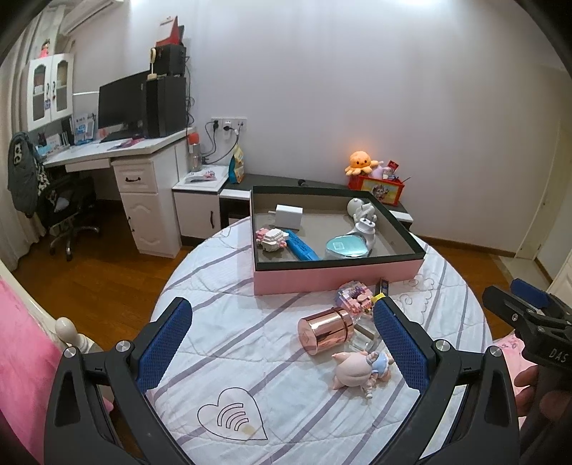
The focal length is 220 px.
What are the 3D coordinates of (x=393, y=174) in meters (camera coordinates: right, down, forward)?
(0.795, -0.431, 1.367)

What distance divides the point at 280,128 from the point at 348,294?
1.292 metres

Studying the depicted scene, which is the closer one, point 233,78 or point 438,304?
point 438,304

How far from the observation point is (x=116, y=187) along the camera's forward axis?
5.326ft

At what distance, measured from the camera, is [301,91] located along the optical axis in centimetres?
116.2

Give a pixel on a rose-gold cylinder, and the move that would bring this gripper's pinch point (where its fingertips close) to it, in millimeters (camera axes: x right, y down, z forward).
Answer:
[325, 331], offset (49, 69, 89)

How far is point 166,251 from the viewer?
128.8 centimetres

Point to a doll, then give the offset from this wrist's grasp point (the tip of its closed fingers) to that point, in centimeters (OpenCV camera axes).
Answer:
(361, 368), offset (8.4, 10.4, 5.7)

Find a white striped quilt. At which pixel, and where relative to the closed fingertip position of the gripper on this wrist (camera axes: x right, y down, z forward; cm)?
(250, 358), offset (-3.4, 10.4, 9.0)

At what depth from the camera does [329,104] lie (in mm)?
1200

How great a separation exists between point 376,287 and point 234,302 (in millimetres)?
217

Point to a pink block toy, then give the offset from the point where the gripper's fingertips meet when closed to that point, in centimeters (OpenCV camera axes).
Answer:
(354, 297), offset (10.2, 5.1, 15.6)

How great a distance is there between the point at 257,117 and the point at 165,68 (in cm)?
68.2

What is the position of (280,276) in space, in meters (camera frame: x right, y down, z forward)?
(0.000, 0.053, 0.285)

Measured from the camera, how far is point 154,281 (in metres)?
1.148

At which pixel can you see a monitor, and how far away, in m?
(123,102), 1.037 m

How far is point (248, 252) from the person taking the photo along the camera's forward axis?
0.370 metres

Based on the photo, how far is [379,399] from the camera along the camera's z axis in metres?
0.179

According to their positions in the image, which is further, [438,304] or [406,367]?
[438,304]

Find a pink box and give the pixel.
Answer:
(336, 275)

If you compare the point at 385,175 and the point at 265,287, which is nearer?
the point at 265,287

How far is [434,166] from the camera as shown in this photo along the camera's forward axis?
133.4 cm

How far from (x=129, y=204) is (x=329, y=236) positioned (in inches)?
47.06
